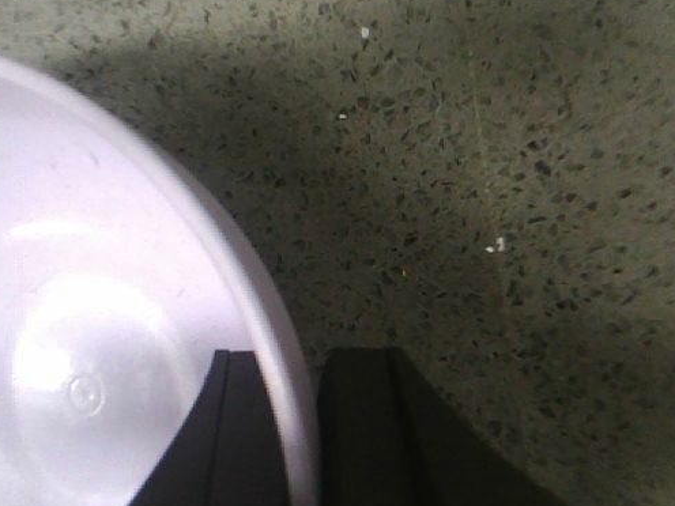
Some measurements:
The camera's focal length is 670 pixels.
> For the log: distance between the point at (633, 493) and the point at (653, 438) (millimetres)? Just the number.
13
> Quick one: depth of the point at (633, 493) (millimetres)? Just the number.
157
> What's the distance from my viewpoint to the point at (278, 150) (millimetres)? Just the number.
165
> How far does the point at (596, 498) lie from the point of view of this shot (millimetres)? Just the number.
159
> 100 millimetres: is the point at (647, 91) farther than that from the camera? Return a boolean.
true
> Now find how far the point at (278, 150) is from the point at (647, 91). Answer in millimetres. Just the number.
86
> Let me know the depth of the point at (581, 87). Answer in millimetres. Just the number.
159
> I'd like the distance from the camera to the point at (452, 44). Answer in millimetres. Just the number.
161
